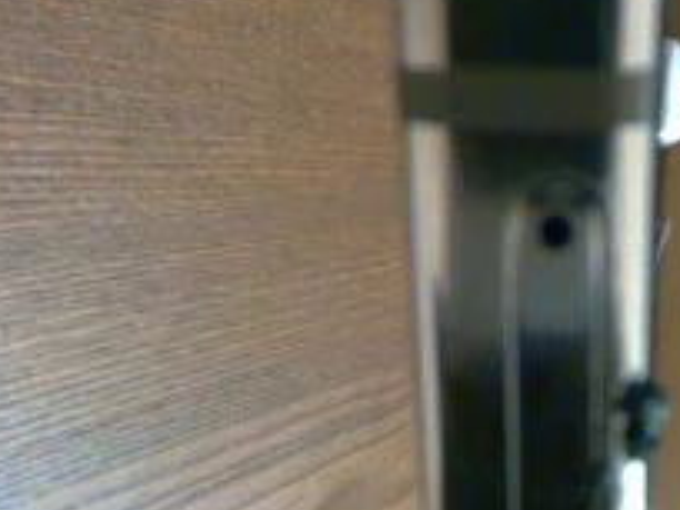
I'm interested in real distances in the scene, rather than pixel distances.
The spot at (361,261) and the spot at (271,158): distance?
Just about 7.4 centimeters.
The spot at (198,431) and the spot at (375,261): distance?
Just about 9.6 centimeters.
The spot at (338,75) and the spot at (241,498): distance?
Just about 11.9 centimeters.
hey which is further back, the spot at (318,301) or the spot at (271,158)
The spot at (318,301) is farther.
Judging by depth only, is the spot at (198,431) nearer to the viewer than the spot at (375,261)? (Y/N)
Y
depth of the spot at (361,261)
Roughly 34.5 centimeters from the viewpoint.
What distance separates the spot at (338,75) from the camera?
It's roughly 30.0 centimeters from the lens.
